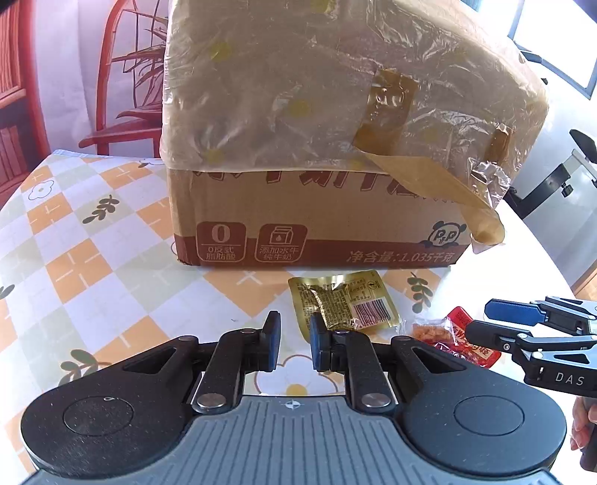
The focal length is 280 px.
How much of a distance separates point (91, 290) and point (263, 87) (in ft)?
0.645

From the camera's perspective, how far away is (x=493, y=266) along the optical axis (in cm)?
30.5

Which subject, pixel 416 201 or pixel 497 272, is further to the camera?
pixel 497 272

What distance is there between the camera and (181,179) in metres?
0.155

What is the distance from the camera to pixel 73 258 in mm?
196

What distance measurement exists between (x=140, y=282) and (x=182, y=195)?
8.7 cm

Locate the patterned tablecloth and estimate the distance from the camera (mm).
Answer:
[93, 231], 221 mm

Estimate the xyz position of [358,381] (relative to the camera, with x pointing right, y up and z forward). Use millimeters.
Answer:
(18, -35, 68)

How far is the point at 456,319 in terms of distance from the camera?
0.209 m

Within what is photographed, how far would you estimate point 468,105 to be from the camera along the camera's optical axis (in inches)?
5.40

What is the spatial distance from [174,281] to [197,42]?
171mm

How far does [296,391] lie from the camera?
6.68 inches

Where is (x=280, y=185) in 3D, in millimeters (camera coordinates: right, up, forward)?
(-8, 41, 172)

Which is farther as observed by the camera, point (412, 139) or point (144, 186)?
point (144, 186)

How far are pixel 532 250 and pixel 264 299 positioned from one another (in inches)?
19.14

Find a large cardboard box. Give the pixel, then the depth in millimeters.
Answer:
[316, 224], 201 millimeters

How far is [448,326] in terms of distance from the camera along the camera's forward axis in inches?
8.11

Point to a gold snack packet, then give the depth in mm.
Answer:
(343, 302), 220 mm

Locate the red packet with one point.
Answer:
(466, 339)

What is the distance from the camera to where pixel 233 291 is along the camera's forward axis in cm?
21.3

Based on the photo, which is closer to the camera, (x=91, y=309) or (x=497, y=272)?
(x=91, y=309)
